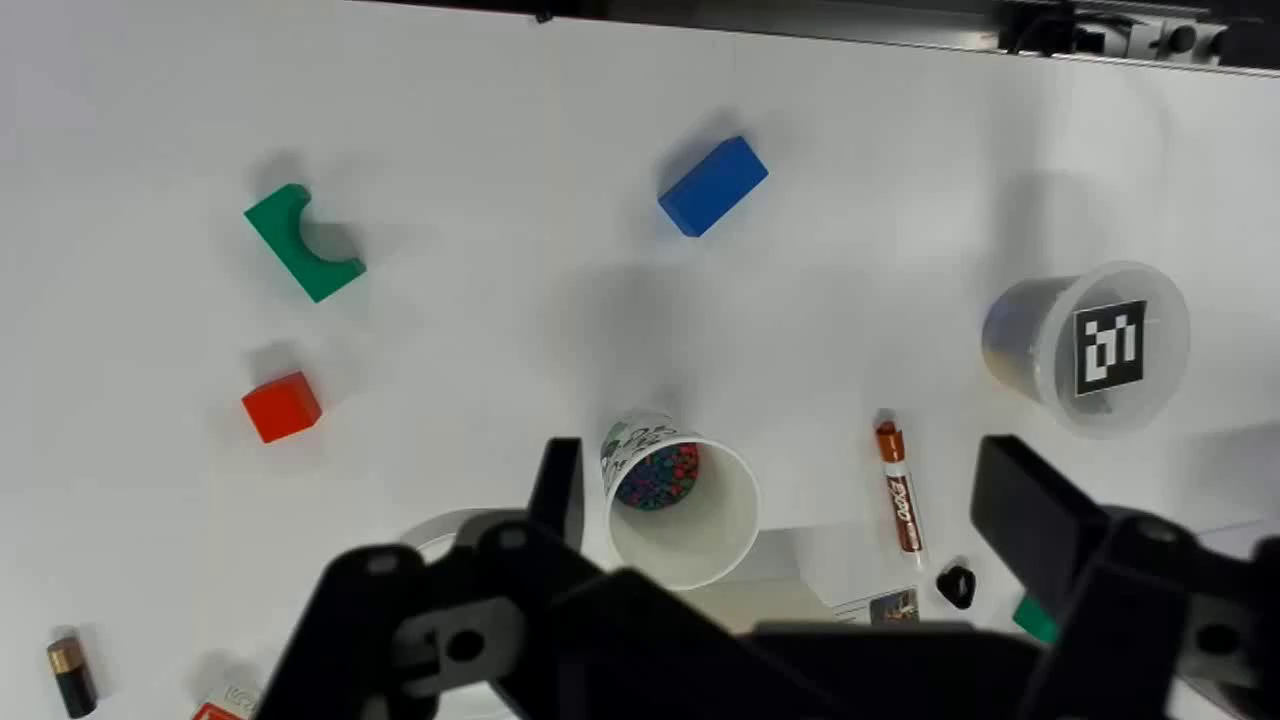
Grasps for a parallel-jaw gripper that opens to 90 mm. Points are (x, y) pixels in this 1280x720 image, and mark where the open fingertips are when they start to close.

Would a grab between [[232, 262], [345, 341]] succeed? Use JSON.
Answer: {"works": false, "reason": "misses"}

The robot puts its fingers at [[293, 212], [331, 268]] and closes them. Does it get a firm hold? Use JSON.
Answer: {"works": false, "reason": "too_narrow"}

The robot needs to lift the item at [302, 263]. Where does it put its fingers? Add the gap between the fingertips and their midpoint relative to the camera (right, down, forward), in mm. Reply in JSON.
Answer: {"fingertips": [[274, 266], [325, 231]], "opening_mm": 36, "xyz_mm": [-203, -69, 432]}

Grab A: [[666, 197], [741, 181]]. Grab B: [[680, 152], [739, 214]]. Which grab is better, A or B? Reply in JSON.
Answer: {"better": "B", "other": "too_narrow"}

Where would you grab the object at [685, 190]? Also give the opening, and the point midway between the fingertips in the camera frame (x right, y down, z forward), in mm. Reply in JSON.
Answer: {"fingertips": [[679, 158], [728, 219]], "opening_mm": 50, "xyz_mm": [38, -112, 468]}

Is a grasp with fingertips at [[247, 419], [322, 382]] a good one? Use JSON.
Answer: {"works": true}

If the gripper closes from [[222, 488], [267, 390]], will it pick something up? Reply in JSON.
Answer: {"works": false, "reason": "finger_hits_object"}

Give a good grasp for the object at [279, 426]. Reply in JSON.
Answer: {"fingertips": [[246, 420], [327, 386]]}

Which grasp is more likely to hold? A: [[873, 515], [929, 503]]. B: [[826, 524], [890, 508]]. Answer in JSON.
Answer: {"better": "A", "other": "finger_hits_object"}

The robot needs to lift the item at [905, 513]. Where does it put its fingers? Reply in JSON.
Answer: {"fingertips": [[875, 504], [922, 486]]}

